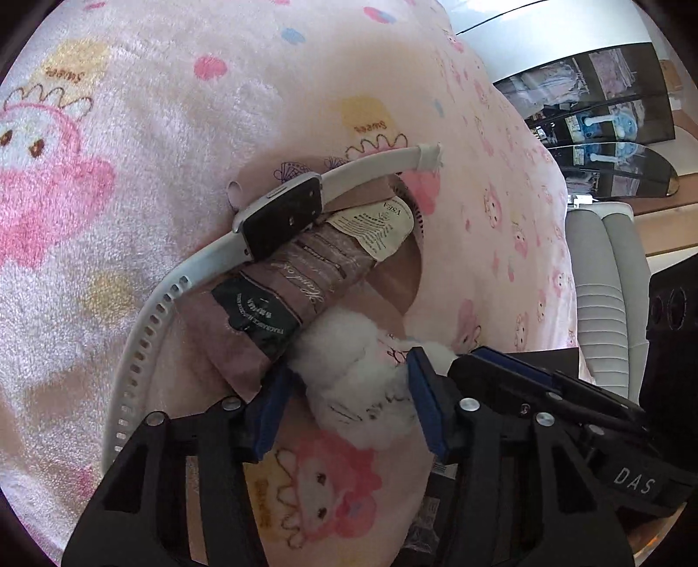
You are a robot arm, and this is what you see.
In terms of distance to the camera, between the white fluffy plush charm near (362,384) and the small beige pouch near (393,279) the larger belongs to the small beige pouch.
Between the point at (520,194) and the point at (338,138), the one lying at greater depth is the point at (520,194).
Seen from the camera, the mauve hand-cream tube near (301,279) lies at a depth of 4 in.
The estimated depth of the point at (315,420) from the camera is 4 in.
